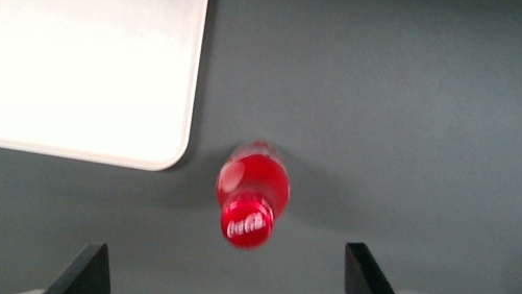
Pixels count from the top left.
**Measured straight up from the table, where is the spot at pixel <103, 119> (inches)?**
approx. 0.0 in

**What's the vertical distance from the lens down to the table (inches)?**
approx. 15.3 in

